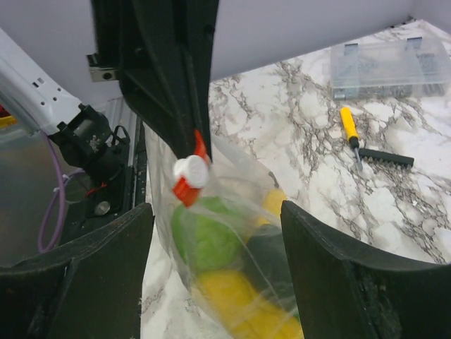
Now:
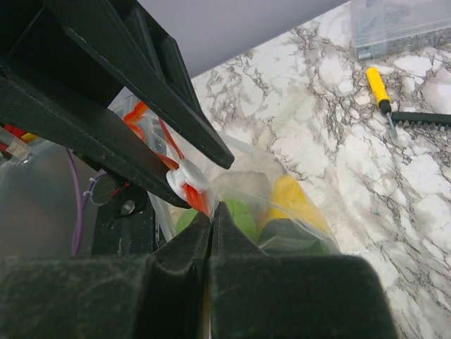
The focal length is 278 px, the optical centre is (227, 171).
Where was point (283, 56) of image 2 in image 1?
[268, 85]
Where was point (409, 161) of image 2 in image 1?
[370, 192]
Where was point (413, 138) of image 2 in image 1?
[375, 173]
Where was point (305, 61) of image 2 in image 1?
[287, 93]
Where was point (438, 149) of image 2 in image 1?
[395, 184]
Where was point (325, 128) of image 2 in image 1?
[301, 154]
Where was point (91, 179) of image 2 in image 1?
[64, 176]
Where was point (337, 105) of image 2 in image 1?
[313, 136]
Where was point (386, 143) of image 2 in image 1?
[353, 174]
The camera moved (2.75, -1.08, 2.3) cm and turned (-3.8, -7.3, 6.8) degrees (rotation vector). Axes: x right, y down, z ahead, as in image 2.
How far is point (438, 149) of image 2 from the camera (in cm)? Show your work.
Match in image 1: (395, 184)
Lens distortion: small
Without the rotation = (395, 184) rotated by (3.8, 7.3, -6.8) degrees = (447, 142)
Parallax in x = 447 − 438 = 9 px, too small to triangulate
Depth ≈ 34.5 cm
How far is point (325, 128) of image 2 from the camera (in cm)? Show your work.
Match in image 1: (301, 154)
Lens distortion: small
Without the rotation = (301, 154) rotated by (3.8, 7.3, -6.8) degrees = (337, 123)
Parallax in x = 337 − 325 = 12 px
Pixels from centre = 337 − 227 = 110 px
Depth = (focal length × move right − pixels from centre × move ahead) / parallax = (278 × 2.75 − 110 × 2.3) / 12 = (764.5 − 253) / 12 = 511.5 / 12 = 42.6 cm
